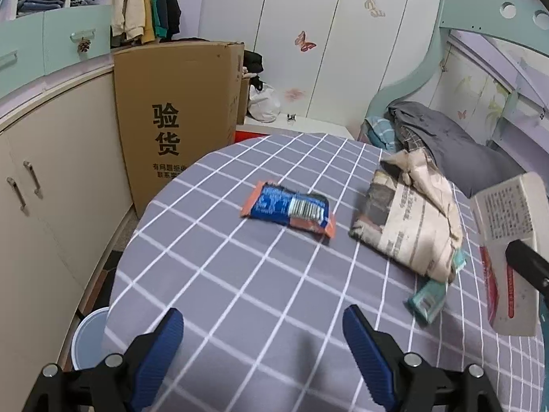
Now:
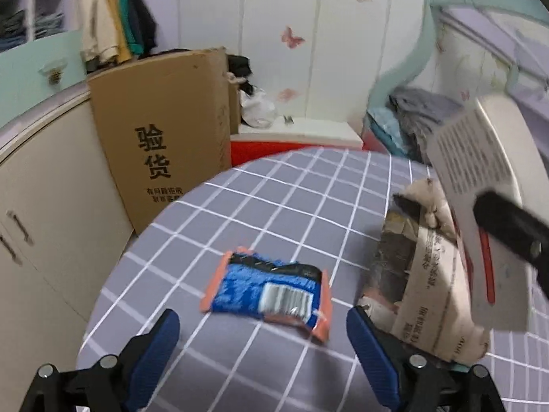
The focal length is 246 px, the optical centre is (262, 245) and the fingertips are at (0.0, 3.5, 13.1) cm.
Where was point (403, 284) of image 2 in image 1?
[385, 215]
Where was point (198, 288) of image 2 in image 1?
[237, 203]
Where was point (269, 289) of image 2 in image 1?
[295, 201]
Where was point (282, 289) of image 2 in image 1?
[303, 202]
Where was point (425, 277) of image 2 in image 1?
[401, 212]
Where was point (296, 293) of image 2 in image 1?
[313, 206]
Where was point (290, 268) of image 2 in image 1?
[307, 195]
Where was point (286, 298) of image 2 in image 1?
[306, 207]
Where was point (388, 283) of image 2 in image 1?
[375, 213]
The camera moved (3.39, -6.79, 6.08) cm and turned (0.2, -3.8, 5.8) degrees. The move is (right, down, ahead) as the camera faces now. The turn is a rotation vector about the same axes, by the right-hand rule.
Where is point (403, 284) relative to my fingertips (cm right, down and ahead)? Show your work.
Match in image 1: (385, 215)
Lens distortion: too large to triangulate
Depth by eye ≈ 14.7 cm
Right of the camera ≈ 9.7 cm
Down from the camera ≈ 2.7 cm
From the fingertips = (right, down, depth) - fingertips = (9.7, 2.7, 14.7) - (0.0, 3.5, 13.1) = (9.7, -0.8, 1.6) cm
Is that point where the fingertips would close? no
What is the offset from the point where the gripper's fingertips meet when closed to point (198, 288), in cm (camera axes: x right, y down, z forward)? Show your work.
Match in image 1: (237, 203)
Lens distortion: small
With the camera's turn undone = (237, 203) rotated by (-0.2, 3.8, -5.8) degrees = (249, 206)
Disparity in y = 206 - 288 = -82 px
Pixels from centre = 206 - 245 = -39 px
Depth = (focal length × move down - pixels from centre × move ahead) / disparity = (246 × (-6.79) - (-39) × 6.08) / (-82) = (-1670.34 - (-237.12)) / (-82) = -1433.22 / (-82) = 17.5 cm
Right of the camera ≈ -4.7 cm
Down from the camera ≈ 3.1 cm
From the fingertips = (right, down, depth) - fingertips = (-4.7, 3.1, 17.5) - (0.0, 3.5, 13.1) = (-4.7, -0.4, 4.4) cm
Is that point where the fingertips would close? no
